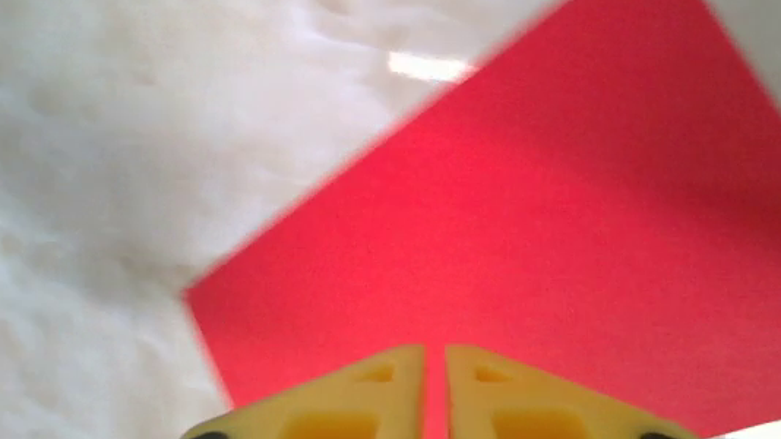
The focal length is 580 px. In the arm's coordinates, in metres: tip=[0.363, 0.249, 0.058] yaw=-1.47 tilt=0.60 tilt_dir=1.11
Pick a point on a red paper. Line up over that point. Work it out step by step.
Red paper: pixel (606, 214)
Going straight down, the gripper lands at: (538, 277)
Error right in the image ≈ 0.016 m
Error up in the image ≈ 0.017 m
Image right, in the arm's axes = (cos(yaw), sin(yaw)) = (cos(-1.47), sin(-1.47)) = (0.101, -0.995)
Image up, in the arm's axes = (-sin(yaw), cos(yaw)) = (0.995, 0.101)
Move = error right × image right + error up × image up = 0.016 × (0.101, -0.995) + 0.017 × (0.995, 0.101) = (0.019, -0.014) m
New position = tip + move = (0.363, 0.249) + (0.019, -0.014) = (0.382, 0.235) m
Length of the move = √(0.019² + (-0.014)²) = 0.024 m
Lined up already (within 0.02 m)? 0.024 ≥ 0.02, so no
